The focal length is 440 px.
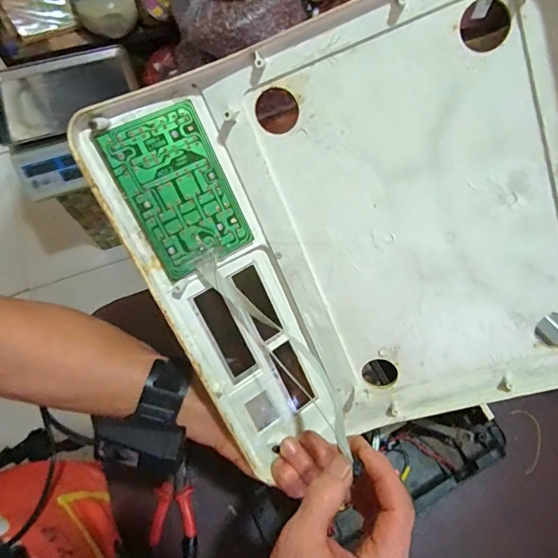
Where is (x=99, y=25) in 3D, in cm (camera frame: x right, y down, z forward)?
(-45.2, -64.6, 113.5)

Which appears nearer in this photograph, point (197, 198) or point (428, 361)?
point (197, 198)

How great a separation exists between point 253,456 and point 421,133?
29.9 centimetres

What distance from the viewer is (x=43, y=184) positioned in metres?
1.100

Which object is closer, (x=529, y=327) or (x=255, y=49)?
(x=255, y=49)

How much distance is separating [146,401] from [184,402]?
31 millimetres

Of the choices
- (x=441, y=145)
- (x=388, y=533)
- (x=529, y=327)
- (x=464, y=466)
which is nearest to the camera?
(x=388, y=533)

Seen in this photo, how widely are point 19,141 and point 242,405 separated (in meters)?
0.959

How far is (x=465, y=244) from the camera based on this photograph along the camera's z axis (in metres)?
0.336

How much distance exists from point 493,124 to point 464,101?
2.7 cm

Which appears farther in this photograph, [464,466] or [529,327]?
[464,466]

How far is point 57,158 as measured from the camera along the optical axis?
1080 mm

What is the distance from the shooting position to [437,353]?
14.83 inches

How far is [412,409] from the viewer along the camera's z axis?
15.47 inches

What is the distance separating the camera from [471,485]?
0.580 meters

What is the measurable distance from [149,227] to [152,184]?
0.030m

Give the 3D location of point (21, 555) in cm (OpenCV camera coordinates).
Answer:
(-22.1, 23.8, 40.8)

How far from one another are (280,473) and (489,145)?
31.4cm

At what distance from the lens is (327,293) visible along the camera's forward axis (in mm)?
370

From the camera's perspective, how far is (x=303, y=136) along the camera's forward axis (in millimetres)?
324

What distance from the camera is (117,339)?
1.325 feet

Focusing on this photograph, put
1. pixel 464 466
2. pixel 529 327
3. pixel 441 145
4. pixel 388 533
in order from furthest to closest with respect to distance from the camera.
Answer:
pixel 464 466 > pixel 529 327 > pixel 441 145 > pixel 388 533

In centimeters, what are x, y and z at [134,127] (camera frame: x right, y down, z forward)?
(-9.6, -10.3, 30.2)
